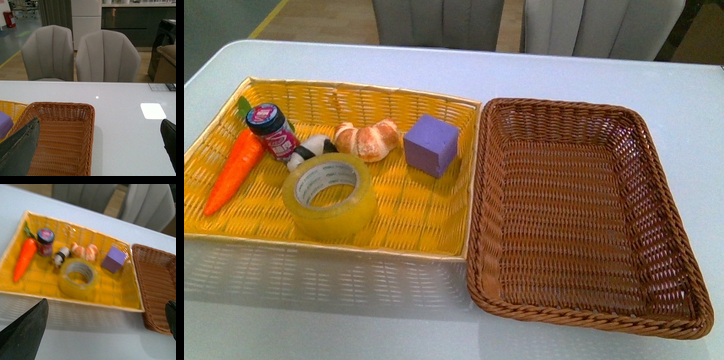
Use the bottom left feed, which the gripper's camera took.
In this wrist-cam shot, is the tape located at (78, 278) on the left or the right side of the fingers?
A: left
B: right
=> A
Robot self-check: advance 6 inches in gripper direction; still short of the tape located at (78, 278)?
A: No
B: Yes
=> B
